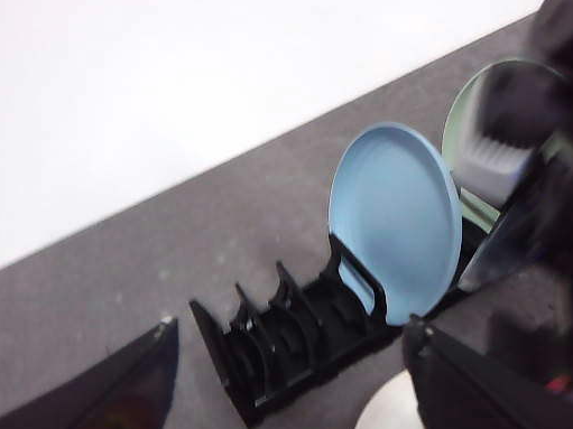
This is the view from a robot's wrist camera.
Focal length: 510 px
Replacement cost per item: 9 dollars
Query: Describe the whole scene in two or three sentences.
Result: A black slotted rack sits on a dark grey surface, with a light blue plate standing in it and a pale green plate behind, partly hidden by blurry dark gripper parts. A pale rounded object is partly visible at the bottom edge, and a bright white area fills the upper left.
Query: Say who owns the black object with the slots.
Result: I can't tell from the photo who owns it.
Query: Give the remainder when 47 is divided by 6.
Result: The remainder is 5
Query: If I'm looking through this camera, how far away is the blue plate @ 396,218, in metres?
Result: 0.535 m
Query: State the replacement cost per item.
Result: 9 dollars
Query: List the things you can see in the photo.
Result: There is a light blue plate, a pale green plate, a black slotted rack, a pale rounded object and dark gripper parts on a grey surface.
